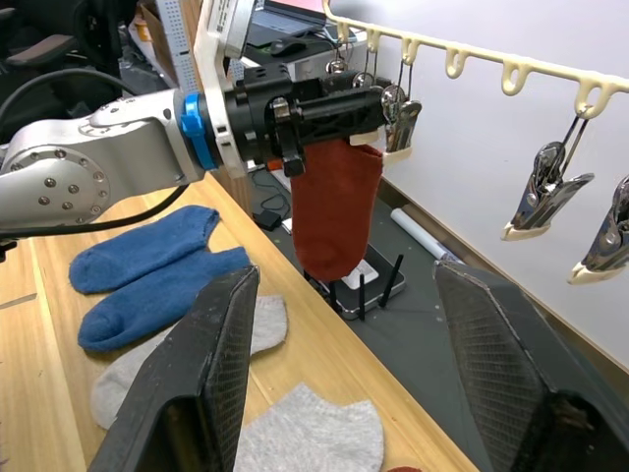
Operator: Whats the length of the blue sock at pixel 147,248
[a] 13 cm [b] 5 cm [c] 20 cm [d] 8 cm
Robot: [c] 20 cm
